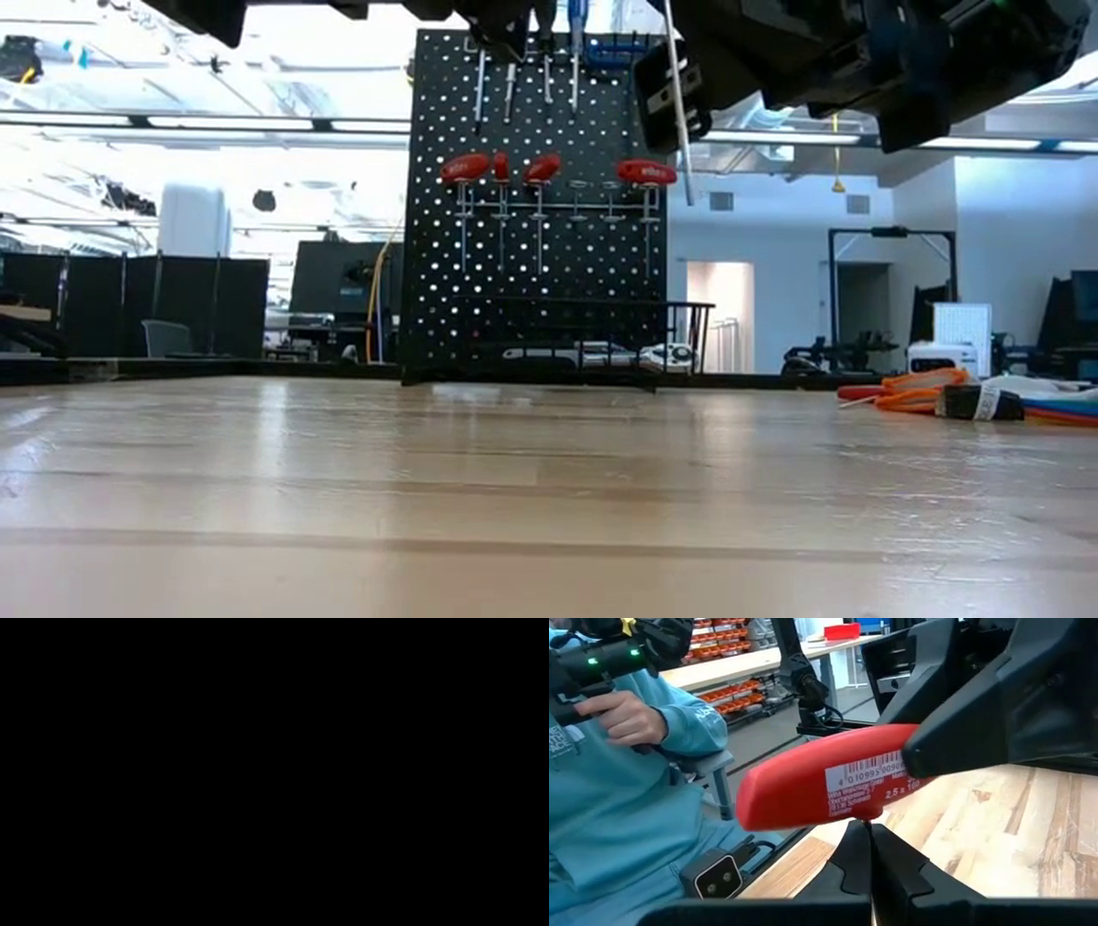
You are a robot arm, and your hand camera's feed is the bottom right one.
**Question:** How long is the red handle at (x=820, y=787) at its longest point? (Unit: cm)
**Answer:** Roughly 4.9 centimeters

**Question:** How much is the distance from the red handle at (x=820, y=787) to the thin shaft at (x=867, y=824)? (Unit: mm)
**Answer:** Roughly 24 millimeters

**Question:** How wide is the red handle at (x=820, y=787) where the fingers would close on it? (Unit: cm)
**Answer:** Roughly 2.4 centimeters

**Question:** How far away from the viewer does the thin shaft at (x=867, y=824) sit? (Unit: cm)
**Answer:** Roughly 10.0 centimeters

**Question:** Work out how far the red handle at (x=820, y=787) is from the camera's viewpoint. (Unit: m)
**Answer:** Roughly 0.084 meters

